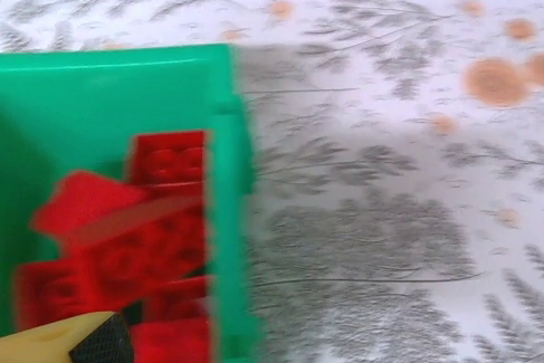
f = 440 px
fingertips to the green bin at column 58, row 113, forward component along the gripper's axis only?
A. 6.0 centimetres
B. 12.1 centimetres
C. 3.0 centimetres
B. 12.1 centimetres
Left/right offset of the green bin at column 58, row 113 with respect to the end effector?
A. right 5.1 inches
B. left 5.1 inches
B. left 5.1 inches
